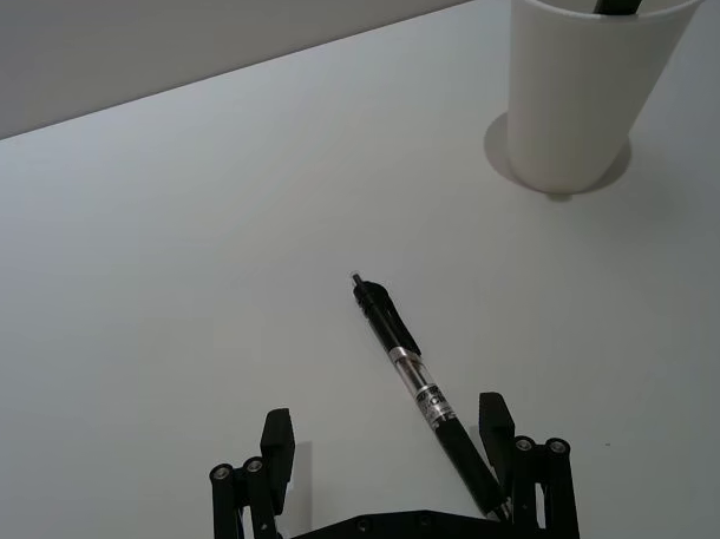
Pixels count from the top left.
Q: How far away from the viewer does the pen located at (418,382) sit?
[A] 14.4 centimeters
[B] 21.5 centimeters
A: B
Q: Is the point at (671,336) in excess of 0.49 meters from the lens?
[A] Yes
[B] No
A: B
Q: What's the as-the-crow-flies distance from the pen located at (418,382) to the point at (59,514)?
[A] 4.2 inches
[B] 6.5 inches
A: B
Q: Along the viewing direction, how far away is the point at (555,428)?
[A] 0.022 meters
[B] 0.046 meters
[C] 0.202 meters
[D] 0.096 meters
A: C
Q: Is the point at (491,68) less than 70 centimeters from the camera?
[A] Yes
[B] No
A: A
